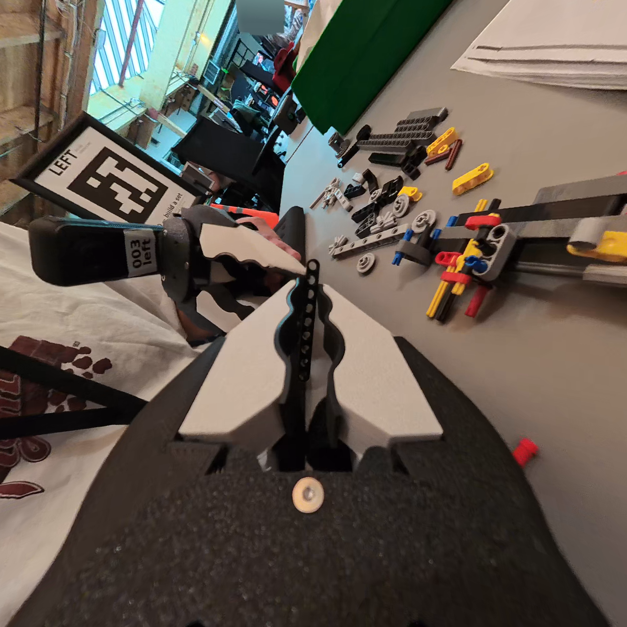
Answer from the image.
Operator: Tell me the depth offset from the spot at column 307, row 544 to the spot at column 553, row 94.
1. 11.3 cm
2. 24.8 cm
Robot: 1
Operator: Who's farther from the camera here, the spot at column 592, row 182 or the spot at column 518, row 128?
1. the spot at column 592, row 182
2. the spot at column 518, row 128
Robot: 2
Operator: Tell me if the spot at column 613, row 413 is farther away than the spot at column 69, row 50.
1. No
2. Yes
Robot: 1
Operator: is the spot at column 54, row 450 further away than 50 cm from cam
1. Yes
2. No
Robot: 2
